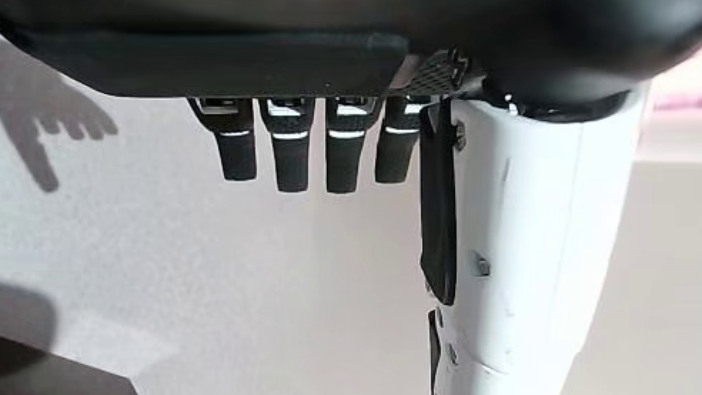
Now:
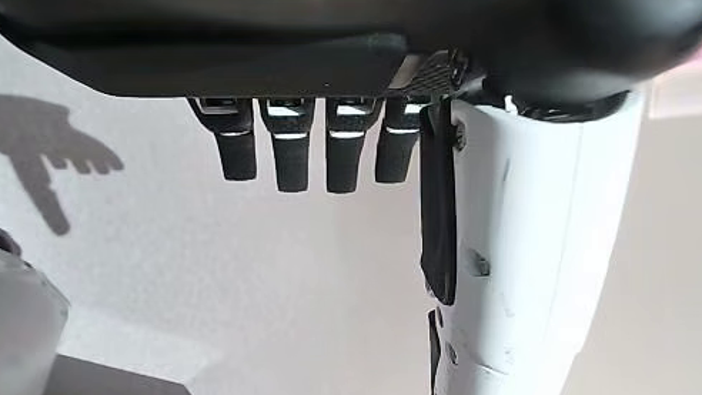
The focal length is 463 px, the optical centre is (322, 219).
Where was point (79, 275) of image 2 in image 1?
[28, 250]
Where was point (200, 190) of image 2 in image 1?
[175, 174]
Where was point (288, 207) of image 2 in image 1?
[268, 203]
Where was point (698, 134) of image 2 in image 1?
[675, 184]
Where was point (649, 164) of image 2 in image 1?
[625, 207]
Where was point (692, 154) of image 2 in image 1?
[667, 203]
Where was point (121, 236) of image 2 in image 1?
[81, 212]
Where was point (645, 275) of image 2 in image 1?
[609, 316]
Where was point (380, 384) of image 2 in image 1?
out of view
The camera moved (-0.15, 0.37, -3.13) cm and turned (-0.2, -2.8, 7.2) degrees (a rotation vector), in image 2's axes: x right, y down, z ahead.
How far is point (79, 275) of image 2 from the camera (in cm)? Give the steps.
Match in image 1: (28, 250)
Lens distortion: small
Corrected for the turn = (28, 250) rotated by (0.2, 2.8, -7.2) degrees = (65, 282)
Parallax in x = 65 − 79 = -14 px
Pixels from centre = 65 − 322 = -257 px
Depth = (focal length × move right − pixels from centre × move ahead) / parallax = (463 × (-0.15) − (-257) × (-3.13)) / (-14) = (-69.45 − 804.41) / (-14) = -873.86 / (-14) = 62.4 cm
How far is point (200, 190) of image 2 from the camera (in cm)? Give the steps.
Match in image 1: (175, 174)
Lens distortion: small
Corrected for the turn = (175, 174) rotated by (0.2, 2.8, -7.2) degrees = (195, 190)
Parallax in x = 195 − 200 = -5 px, too small to triangulate
Depth by eye ≈ 73.4 cm
